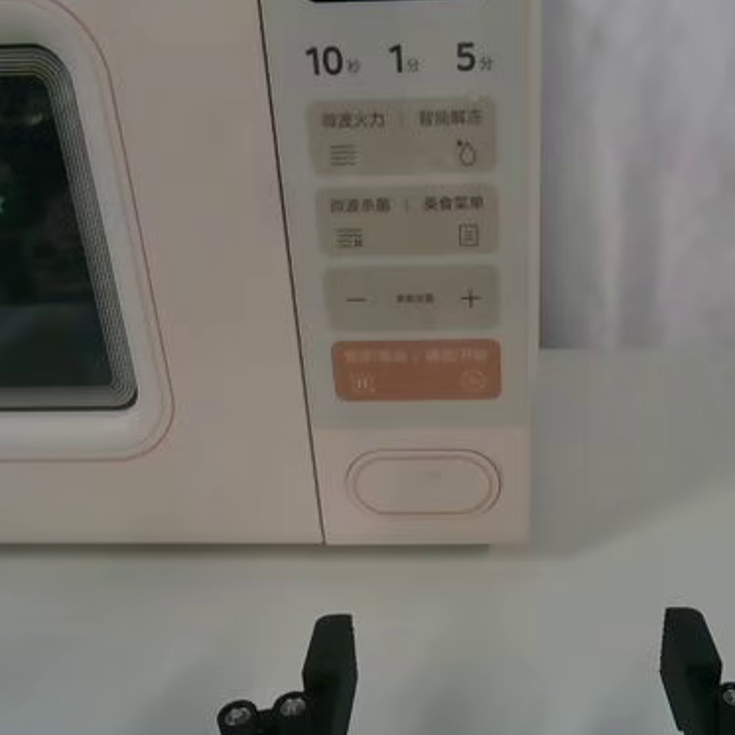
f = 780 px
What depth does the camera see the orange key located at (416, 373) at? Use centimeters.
28 centimeters
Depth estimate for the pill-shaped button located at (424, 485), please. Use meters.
0.29 meters
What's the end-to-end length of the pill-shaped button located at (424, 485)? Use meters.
0.06 meters
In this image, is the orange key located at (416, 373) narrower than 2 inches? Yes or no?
yes
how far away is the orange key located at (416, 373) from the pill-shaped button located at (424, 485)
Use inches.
2 inches
